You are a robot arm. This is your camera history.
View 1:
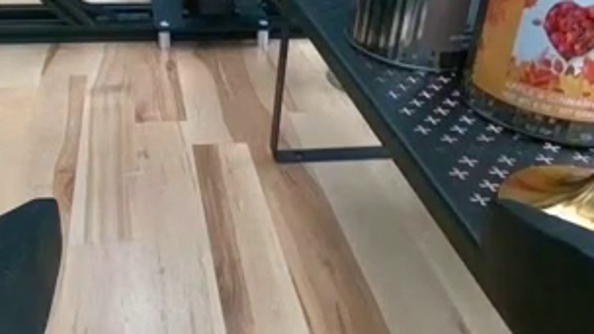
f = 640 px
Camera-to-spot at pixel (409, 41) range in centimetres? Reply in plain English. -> The spot at pixel (409, 41) lies at roughly 30.5 cm from the camera.
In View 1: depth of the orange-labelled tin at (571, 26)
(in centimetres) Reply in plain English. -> The orange-labelled tin at (571, 26) lies at roughly 24.3 cm from the camera.
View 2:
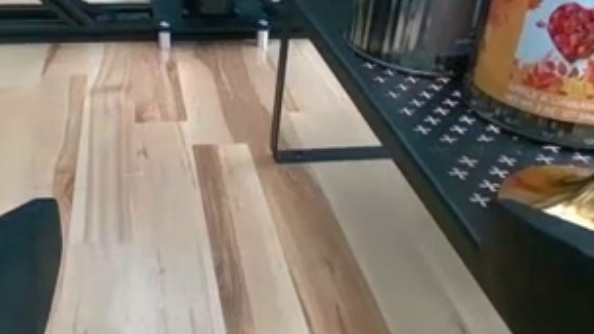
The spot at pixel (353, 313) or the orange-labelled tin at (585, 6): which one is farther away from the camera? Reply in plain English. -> Depth comparison of the spot at pixel (353, 313) and the orange-labelled tin at (585, 6): the farther is the spot at pixel (353, 313).
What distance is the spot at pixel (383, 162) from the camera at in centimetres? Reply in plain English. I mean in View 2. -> The spot at pixel (383, 162) is at a depth of 50.4 cm.
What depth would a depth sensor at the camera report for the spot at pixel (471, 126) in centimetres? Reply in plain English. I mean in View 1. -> Along the camera's viewing axis, the spot at pixel (471, 126) is 27.4 cm out.
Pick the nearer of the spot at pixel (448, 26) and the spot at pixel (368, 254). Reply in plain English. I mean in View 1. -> Looking at the spot at pixel (448, 26) and the spot at pixel (368, 254), the camera sits closer to the spot at pixel (448, 26).
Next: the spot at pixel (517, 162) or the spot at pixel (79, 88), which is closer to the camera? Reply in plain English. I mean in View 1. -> When the spot at pixel (517, 162) and the spot at pixel (79, 88) are compared by distance to the camera, the closer is the spot at pixel (517, 162).
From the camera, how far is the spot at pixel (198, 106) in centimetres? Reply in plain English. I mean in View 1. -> From the look of it, the spot at pixel (198, 106) is 55.7 cm from the camera.
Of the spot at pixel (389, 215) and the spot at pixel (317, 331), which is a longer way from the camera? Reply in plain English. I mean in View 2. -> Of the spot at pixel (389, 215) and the spot at pixel (317, 331), the one farther from the camera is the spot at pixel (389, 215).
